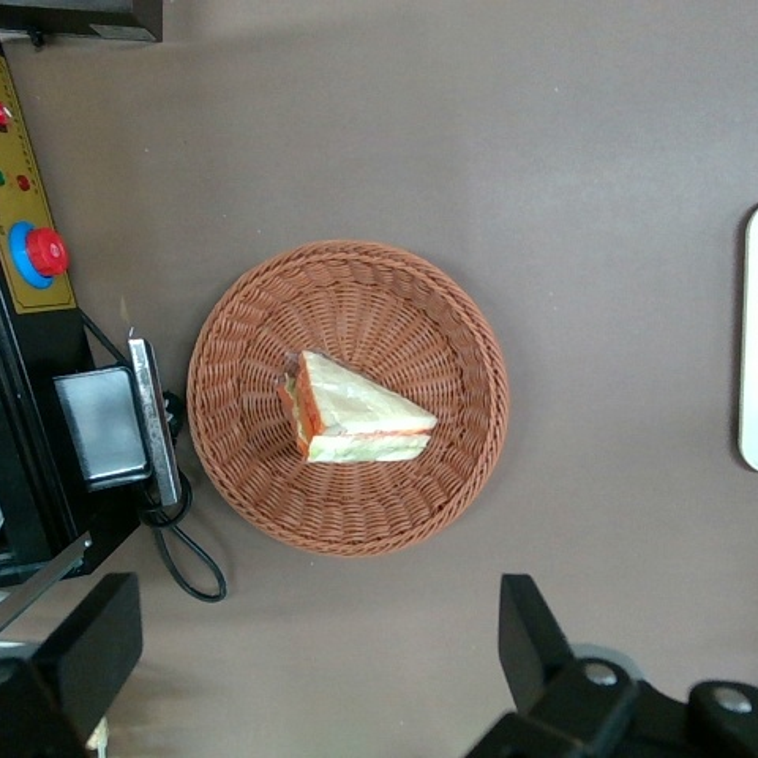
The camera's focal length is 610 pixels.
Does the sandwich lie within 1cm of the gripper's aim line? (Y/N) N
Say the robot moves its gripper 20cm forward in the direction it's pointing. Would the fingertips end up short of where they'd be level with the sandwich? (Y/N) Y
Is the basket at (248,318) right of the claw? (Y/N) N
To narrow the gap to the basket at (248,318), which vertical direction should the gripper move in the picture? up
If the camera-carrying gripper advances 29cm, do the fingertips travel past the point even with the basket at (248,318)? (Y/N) N
